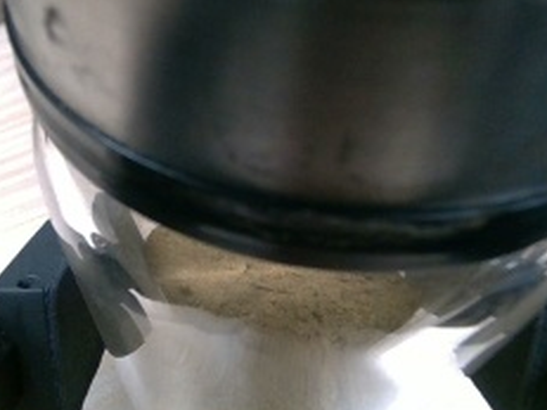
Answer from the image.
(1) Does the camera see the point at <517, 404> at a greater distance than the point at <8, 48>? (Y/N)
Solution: N
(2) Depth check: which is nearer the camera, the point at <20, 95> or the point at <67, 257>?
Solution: point at <67, 257>
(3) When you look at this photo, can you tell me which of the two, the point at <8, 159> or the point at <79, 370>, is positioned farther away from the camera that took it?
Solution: point at <8, 159>
